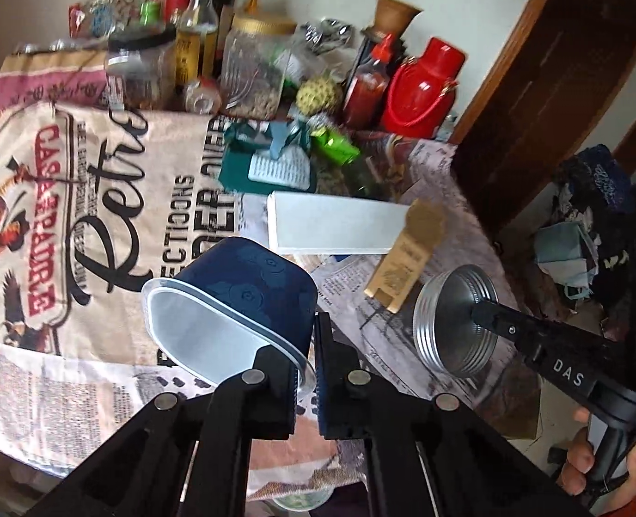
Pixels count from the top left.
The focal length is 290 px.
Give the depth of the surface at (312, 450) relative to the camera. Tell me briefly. Looks like 18 cm.
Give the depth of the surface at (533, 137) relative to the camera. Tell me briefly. Looks like 113 cm.
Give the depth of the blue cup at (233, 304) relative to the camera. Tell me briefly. Looks like 9 cm.
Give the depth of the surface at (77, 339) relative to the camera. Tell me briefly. Looks like 17 cm.
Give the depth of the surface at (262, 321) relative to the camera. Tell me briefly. Looks like 9 cm.
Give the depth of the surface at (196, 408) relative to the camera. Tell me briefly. Looks like 7 cm.
